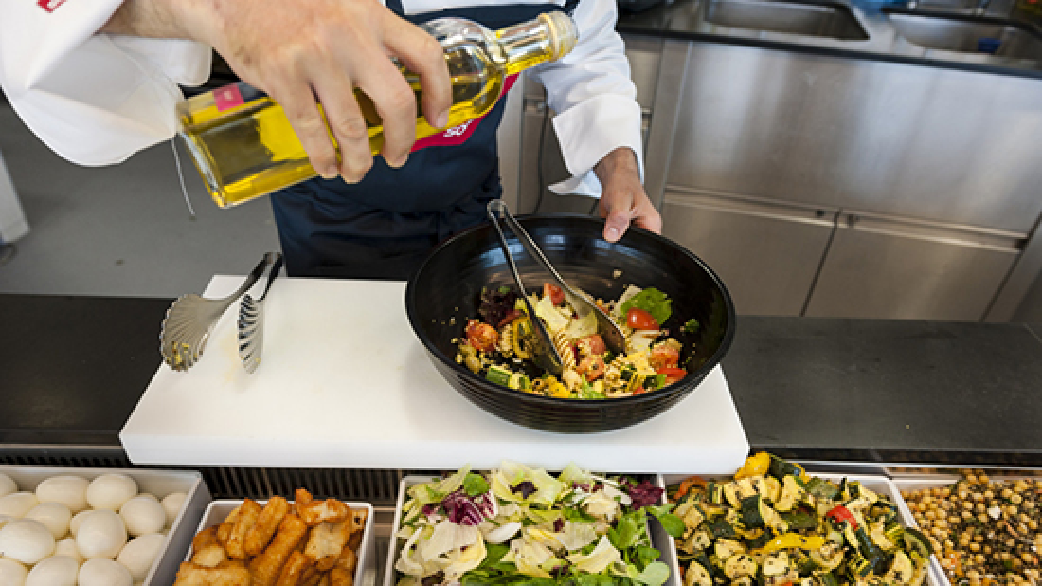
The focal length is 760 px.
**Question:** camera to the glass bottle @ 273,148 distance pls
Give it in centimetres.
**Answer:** 56.9

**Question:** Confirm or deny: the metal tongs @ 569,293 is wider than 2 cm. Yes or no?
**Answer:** yes

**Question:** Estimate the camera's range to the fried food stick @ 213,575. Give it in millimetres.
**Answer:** 631

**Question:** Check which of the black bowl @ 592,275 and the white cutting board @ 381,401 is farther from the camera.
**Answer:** black bowl

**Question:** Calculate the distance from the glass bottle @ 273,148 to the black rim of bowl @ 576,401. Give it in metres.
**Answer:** 0.304

